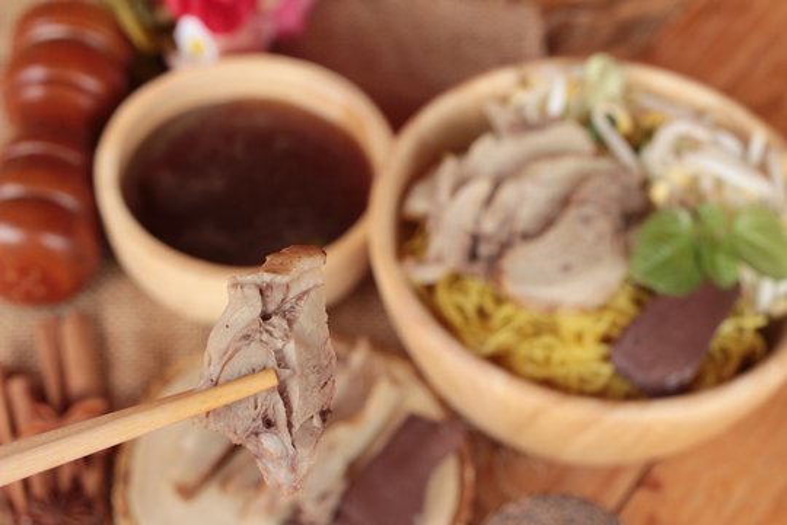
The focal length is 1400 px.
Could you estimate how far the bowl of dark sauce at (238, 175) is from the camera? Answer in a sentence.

It's 532 mm away.

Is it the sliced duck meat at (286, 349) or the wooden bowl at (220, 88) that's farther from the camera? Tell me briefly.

Looks like the wooden bowl.

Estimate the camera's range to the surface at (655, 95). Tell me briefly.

543 mm, roughly.

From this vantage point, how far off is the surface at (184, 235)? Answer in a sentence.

It's about 517 mm away.

